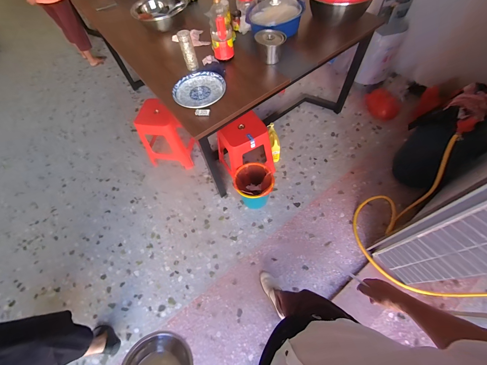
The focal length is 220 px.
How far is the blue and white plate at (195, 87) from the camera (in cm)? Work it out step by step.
Edge pixels: (172, 89), (226, 89)
Actual size ≈ 27.5 cm
Size in the image = 226 - 172 = 54 px
Depth = focal length * actual size / size in the image = 220 * 27.5 / 54 = 112.0 cm
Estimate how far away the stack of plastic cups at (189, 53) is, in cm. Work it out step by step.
Edge pixels: (182, 29), (193, 71)
Actual size ≈ 22.6 cm
Size in the image = sqrt((193 - 182)^2 + (71 - 29)^2) = 43 px
Depth = focal length * actual size / size in the image = 220 * 22.6 / 43 = 115.6 cm
